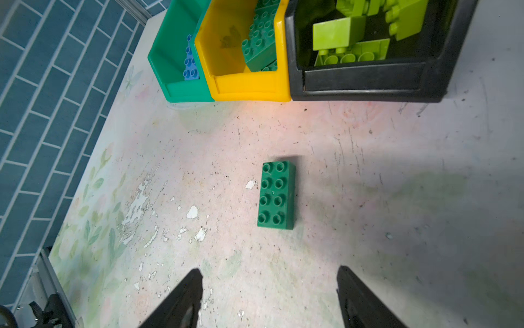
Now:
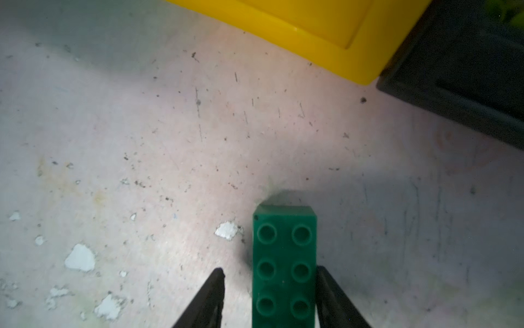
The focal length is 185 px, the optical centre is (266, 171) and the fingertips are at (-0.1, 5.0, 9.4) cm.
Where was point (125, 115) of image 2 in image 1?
[213, 147]
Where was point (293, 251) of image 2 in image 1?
[276, 174]
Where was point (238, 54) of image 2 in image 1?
[253, 111]
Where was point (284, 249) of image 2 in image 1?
[272, 174]
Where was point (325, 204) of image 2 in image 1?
[293, 160]
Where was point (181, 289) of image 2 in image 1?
[230, 219]
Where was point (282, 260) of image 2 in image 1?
[271, 179]
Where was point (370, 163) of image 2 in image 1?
[312, 135]
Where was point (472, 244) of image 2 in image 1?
[378, 160]
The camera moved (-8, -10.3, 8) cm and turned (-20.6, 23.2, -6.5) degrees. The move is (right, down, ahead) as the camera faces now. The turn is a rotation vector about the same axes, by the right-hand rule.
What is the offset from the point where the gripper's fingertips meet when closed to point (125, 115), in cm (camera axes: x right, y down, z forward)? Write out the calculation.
In image 1: (213, 147)
Lens distortion: small
Corrected for the turn = (213, 147) rotated by (20.6, -23.2, 6.5) degrees = (107, 40)
Shift in y = 40 − 115 = -75 px
Pixels from centre = 40 − 171 = -131 px
Depth = (focal length × move down − pixels from centre × move ahead) / shift = (185 × (-10.3) − (-131) × 8) / (-75) = (-1905.5 − (-1048)) / (-75) = -857.5 / (-75) = 11.4 cm
Right of the camera ≈ -8.7 cm
Down from the camera ≈ -3.3 cm
Offset = (right, down, depth) − fingertips = (-8.7, -3.3, 11.4) − (-0.1, 5.0, 9.4) = (-8.6, -8.3, 2.0) cm
Is that point where the fingertips would close? no
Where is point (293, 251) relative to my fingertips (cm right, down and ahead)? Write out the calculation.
In image 1: (276, 174)
Lens distortion: small
Corrected for the turn = (276, 174) rotated by (20.6, -23.2, 6.5) degrees = (199, 98)
Shift in y = 98 − 251 = -153 px
Pixels from centre = 98 − 171 = -73 px
Depth = (focal length × move down − pixels from centre × move ahead) / shift = (185 × (-10.3) − (-73) × 8) / (-153) = (-1905.5 − (-584)) / (-153) = -1321.5 / (-153) = 8.6 cm
Right of the camera ≈ 1.2 cm
Down from the camera ≈ 3.5 cm
Offset = (right, down, depth) − fingertips = (1.2, 3.5, 8.6) − (-0.1, 5.0, 9.4) = (1.3, -1.5, -0.8) cm
Is that point where the fingertips would close? maybe
